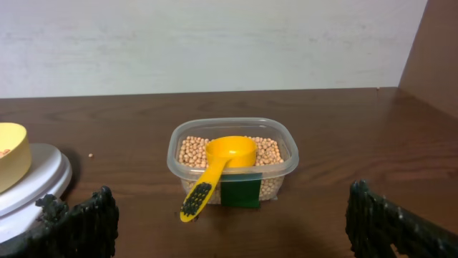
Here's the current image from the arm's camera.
gripper approach offset of the container at pixel (242, 187)	14.5 cm
